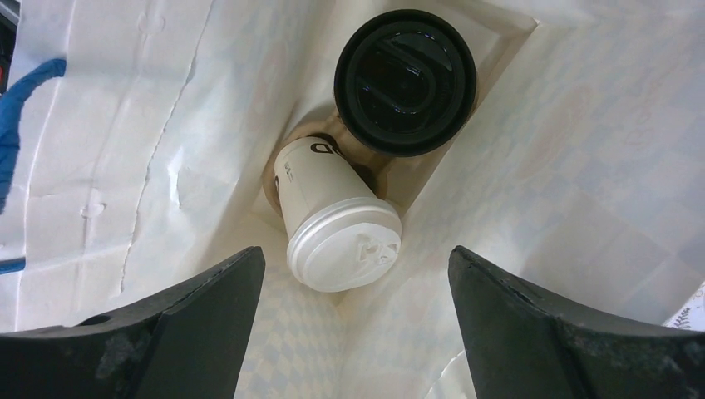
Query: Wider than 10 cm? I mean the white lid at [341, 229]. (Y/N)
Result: N
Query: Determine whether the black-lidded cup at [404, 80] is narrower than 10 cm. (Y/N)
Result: Y
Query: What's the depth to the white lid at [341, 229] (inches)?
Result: 9.6 in
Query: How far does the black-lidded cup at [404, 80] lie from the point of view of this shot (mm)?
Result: 215 mm
